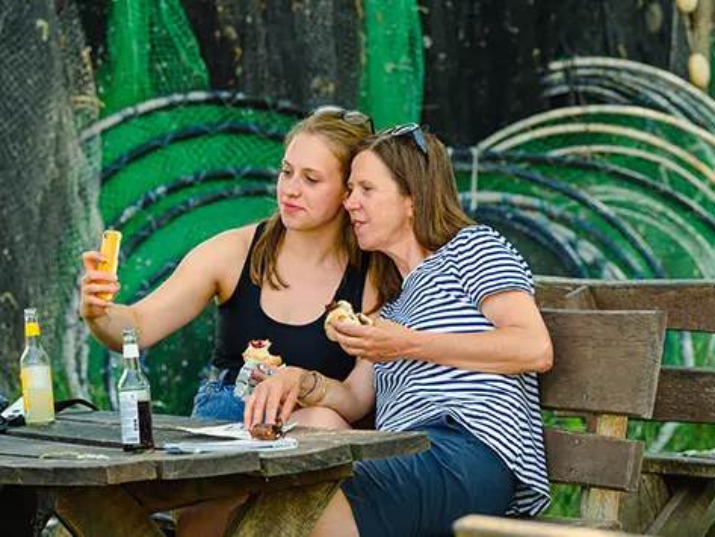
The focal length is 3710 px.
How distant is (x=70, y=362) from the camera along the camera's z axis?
14351 mm

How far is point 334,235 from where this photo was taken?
1039cm

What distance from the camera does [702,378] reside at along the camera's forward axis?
10321mm

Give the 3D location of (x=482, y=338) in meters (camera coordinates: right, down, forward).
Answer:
(0.31, 0.17, 9.14)

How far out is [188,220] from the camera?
14.6 metres

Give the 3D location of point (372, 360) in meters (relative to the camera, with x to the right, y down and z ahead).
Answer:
(0.04, 0.23, 9.18)

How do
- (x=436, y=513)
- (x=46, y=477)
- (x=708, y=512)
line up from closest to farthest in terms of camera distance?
(x=46, y=477)
(x=436, y=513)
(x=708, y=512)

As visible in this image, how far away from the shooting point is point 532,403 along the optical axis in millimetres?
9578

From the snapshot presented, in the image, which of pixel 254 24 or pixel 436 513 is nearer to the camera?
pixel 436 513

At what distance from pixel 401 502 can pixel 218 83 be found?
243 inches

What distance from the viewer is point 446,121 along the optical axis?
50.1 ft

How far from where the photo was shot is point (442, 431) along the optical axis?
29.9 feet

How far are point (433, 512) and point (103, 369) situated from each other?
5.78m

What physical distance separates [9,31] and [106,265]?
5070 mm

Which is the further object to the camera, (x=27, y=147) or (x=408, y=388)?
(x=27, y=147)

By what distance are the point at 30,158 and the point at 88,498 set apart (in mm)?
6831

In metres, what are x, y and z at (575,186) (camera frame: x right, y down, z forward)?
(0.90, -0.34, 15.37)

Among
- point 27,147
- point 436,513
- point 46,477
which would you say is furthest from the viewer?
point 27,147

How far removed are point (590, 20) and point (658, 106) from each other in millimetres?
458

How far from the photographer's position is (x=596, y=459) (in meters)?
9.34

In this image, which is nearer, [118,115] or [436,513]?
[436,513]

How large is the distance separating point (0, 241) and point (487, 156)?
2.15 metres

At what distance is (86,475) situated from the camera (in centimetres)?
714
